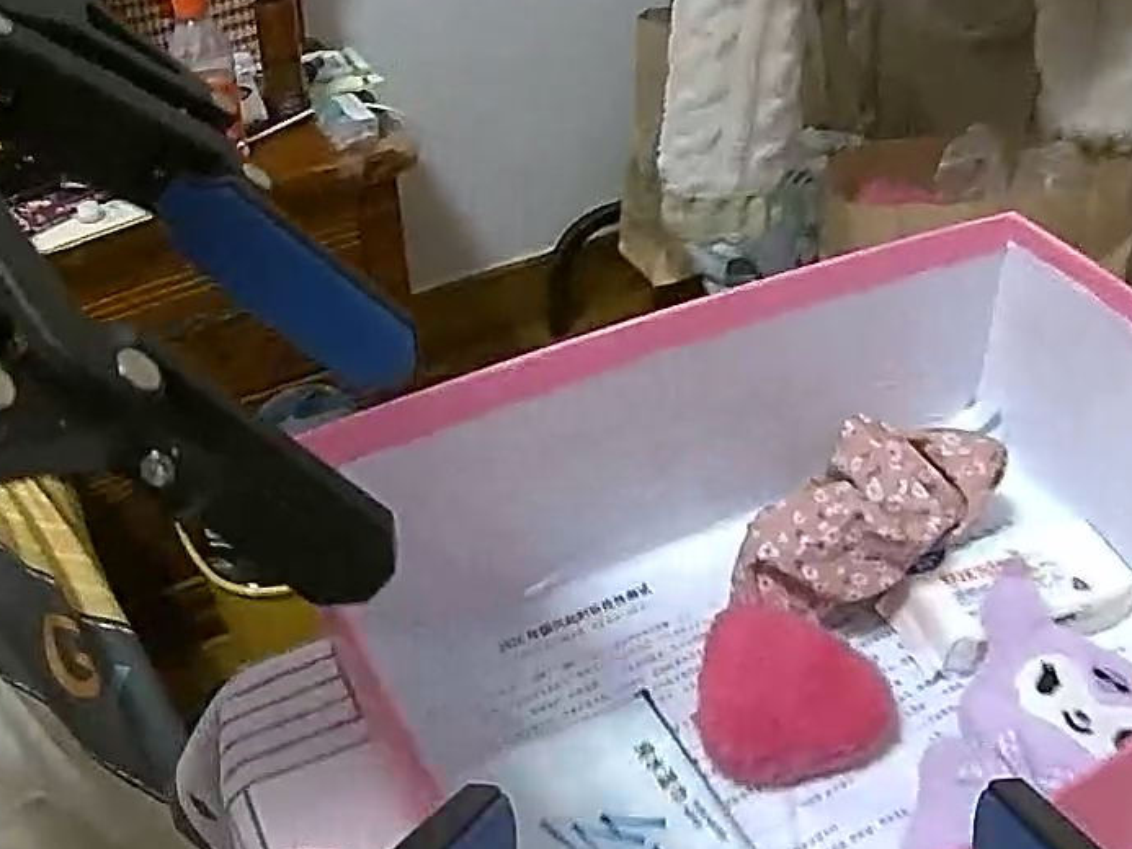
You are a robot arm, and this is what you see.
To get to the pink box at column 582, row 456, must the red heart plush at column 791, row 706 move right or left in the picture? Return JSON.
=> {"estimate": "left"}
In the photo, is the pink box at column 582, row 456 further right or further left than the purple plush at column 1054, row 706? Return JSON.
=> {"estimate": "left"}
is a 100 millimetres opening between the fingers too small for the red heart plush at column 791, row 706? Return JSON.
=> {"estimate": false}
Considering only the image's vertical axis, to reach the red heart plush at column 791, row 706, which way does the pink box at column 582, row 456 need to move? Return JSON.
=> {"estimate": "down"}
